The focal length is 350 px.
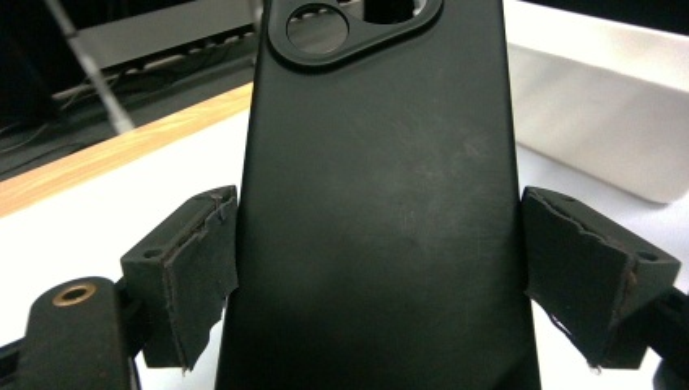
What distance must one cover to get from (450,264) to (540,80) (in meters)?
0.28

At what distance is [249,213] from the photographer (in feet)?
0.30

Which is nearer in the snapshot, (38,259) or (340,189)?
(340,189)

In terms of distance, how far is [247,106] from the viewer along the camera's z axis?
45.7cm

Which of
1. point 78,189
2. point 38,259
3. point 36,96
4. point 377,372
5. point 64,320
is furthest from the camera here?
point 36,96

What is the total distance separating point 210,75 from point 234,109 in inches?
63.11

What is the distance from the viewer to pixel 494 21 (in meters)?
0.10

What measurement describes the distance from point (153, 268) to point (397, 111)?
0.222ft

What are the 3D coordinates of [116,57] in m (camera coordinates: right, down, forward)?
(-0.923, -0.558, 1.415)

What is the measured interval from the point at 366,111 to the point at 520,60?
0.866 ft

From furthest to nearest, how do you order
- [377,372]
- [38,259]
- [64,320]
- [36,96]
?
[36,96]
[38,259]
[377,372]
[64,320]

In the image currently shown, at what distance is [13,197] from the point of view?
35.0cm

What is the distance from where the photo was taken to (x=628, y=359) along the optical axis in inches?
2.55

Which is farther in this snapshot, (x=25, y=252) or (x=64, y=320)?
(x=25, y=252)

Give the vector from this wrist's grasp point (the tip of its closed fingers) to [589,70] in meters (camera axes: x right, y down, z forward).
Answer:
(0.174, -0.101, 0.149)

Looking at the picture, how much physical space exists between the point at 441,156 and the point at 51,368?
84 millimetres

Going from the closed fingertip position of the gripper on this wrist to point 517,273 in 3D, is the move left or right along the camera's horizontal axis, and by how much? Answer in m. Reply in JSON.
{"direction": "right", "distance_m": 0.032}

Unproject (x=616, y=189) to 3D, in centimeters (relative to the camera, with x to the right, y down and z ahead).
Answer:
(23.5, -0.5, 30.2)

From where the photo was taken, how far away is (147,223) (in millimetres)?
295

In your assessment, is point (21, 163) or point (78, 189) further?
point (21, 163)

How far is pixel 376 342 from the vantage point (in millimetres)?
80

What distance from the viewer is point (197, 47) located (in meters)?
2.03

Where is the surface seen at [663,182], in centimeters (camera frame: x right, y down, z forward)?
(24.7, -1.0, 27.1)

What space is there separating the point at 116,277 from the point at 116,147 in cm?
21.2

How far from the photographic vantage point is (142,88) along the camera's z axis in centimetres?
178.6

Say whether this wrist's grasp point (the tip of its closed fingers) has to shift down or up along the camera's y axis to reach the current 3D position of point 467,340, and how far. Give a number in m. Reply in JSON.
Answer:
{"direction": "down", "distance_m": 0.026}

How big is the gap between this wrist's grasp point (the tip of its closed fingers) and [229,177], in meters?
0.25
